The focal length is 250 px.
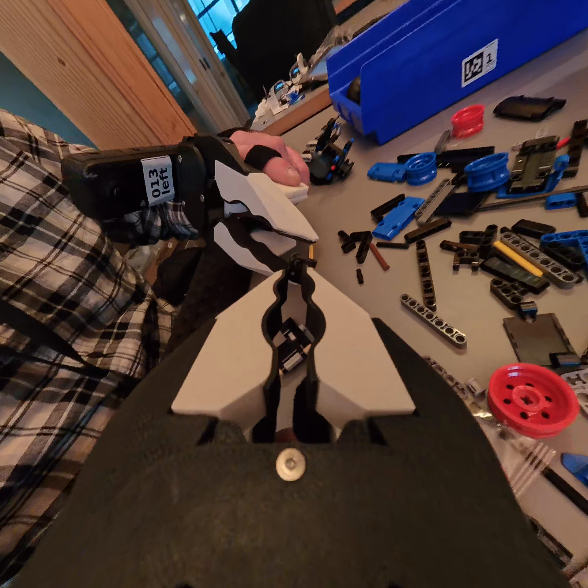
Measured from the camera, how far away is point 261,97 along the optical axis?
105.9 cm

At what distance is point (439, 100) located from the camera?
13.15 inches

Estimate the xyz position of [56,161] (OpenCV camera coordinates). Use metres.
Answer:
(-0.301, -0.168, 0.313)

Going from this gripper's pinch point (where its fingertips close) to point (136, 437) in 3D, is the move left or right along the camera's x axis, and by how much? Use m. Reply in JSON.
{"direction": "left", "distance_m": 0.037}

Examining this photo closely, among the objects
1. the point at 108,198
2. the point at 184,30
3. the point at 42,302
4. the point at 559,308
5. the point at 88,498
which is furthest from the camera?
the point at 184,30

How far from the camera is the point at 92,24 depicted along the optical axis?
0.48m

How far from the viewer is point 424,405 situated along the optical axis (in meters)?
0.07

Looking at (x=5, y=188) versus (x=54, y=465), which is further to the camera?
(x=5, y=188)

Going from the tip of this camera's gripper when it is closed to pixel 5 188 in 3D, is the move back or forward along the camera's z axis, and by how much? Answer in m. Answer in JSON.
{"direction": "forward", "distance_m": 0.096}

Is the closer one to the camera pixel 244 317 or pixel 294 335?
pixel 244 317

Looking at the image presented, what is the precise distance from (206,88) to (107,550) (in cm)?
561.4

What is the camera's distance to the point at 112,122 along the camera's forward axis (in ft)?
1.85

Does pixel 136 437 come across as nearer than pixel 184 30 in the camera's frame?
Yes

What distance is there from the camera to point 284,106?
2.313ft

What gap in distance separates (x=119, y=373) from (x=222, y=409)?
0.860ft

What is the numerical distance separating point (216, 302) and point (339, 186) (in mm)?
238

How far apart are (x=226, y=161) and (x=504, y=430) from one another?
232 millimetres

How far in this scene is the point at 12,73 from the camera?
2.28 metres

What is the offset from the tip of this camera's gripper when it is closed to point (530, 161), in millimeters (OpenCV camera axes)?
(202, -98, 59)

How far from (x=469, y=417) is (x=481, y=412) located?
0.10 meters

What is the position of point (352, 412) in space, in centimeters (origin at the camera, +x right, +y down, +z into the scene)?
(1.6, 3.1, 6.5)

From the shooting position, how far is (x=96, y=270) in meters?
0.30

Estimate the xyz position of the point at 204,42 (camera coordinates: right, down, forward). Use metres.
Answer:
(-1.625, -4.579, 4.490)

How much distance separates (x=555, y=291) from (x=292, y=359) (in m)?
0.18

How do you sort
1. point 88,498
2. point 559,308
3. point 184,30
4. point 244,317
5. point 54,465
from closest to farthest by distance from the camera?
point 88,498
point 244,317
point 559,308
point 54,465
point 184,30

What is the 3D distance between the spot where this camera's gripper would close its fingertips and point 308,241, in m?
0.02

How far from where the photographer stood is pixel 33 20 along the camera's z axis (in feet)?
1.47
